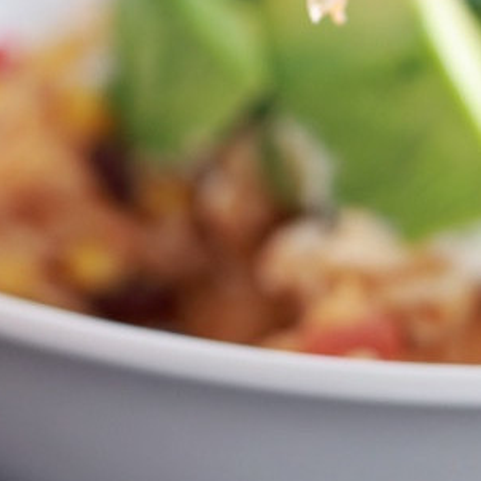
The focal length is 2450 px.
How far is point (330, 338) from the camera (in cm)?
28.9
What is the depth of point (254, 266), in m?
0.321
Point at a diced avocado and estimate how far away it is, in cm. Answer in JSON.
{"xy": [405, 107], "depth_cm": 30.1}
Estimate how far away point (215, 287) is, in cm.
32.4
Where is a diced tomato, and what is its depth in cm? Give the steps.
Position in the image: (357, 338)
Edge pixels: (301, 340), (402, 336)
Apparent span = sqrt((402 - 301)**2 + (340 - 336)**2) = 101 px
True span ~ 1.2 cm
Depth = focal length * true span / apparent span = 2450 * 1.2 / 101 = 29.1 cm
